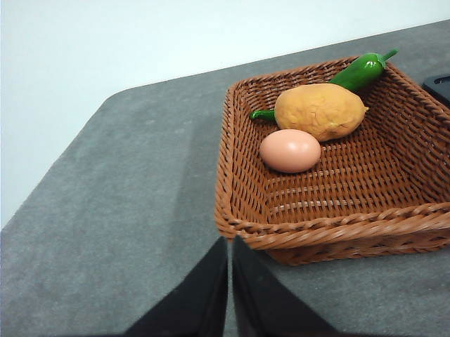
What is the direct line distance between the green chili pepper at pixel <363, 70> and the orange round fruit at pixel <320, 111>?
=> 8.7 cm
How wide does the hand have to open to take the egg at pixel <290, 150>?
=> 5.9 cm
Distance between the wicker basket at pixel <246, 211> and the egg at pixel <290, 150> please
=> 8.4 cm
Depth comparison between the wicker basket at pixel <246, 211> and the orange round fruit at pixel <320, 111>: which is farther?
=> the orange round fruit
